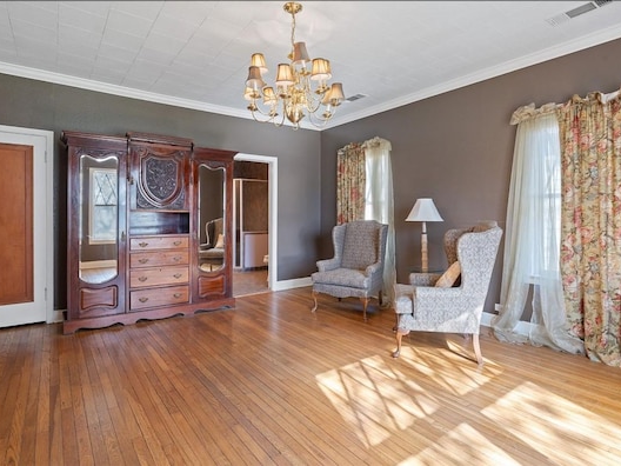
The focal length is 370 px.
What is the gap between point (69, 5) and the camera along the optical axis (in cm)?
278

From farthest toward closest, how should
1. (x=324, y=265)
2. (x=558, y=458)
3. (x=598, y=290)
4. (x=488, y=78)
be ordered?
(x=324, y=265) > (x=488, y=78) > (x=598, y=290) > (x=558, y=458)

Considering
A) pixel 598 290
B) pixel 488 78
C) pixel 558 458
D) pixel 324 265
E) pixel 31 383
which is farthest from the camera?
pixel 324 265

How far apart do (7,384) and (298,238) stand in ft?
14.2

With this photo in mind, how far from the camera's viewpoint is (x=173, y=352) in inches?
132

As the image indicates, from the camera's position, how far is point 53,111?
4.20 meters

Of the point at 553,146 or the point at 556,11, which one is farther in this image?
the point at 553,146

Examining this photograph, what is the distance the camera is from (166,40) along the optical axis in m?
3.34

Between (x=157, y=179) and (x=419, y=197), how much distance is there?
3.33m

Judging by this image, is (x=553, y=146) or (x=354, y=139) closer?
(x=553, y=146)

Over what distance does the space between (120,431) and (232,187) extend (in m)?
3.29

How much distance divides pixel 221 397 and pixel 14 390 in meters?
1.49

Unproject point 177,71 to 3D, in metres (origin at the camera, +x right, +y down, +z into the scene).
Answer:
(-1.48, -1.79, 4.06)

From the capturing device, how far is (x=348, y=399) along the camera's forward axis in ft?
8.23

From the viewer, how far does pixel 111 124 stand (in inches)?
180

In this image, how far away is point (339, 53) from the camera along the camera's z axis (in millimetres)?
3616

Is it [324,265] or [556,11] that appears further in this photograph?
[324,265]

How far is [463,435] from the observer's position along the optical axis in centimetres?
209

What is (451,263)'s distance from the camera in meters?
4.16

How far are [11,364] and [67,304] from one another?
92 centimetres

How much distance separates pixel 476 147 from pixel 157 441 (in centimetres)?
414

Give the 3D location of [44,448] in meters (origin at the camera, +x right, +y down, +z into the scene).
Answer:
(-1.42, 1.15, 1.95)

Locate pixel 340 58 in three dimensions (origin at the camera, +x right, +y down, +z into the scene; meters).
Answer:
(0.30, -1.76, 3.73)
